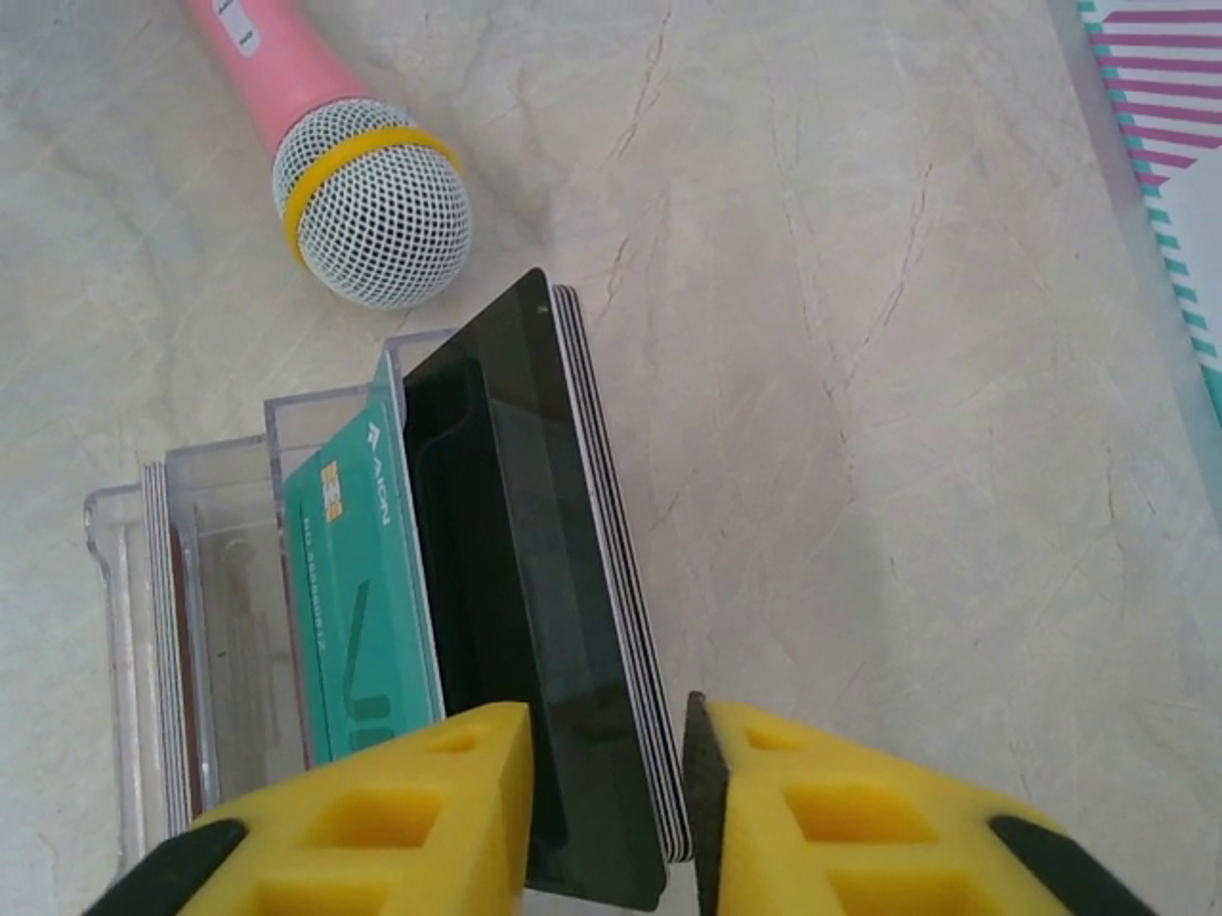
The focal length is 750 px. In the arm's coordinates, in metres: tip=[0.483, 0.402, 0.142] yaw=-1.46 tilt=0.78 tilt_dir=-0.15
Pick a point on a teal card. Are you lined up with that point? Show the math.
Teal card: pixel (363, 573)
Going straight down, the gripper lands at: (603, 740)
Error right in the image ≈ -0.034 m
Error up in the image ≈ 0.026 m
Image right, in the arm's axes = (cos(yaw), sin(yaw)) = (cos(-1.46), sin(-1.46)) = (0.111, -0.994)
Image up, in the arm's axes = (-sin(yaw), cos(yaw)) = (0.994, 0.111)
Move = error right × image right + error up × image up = -0.034 × (0.111, -0.994) + 0.026 × (0.994, 0.111) = (0.022, 0.037) m
Goal = tip + move = (0.483, 0.402) + (0.022, 0.037) = (0.505, 0.439) m
Distance to move = √(0.022² + 0.037²) = 0.043 m
Lined up (within 0.02 m)? 0.043 ≥ 0.02, so no
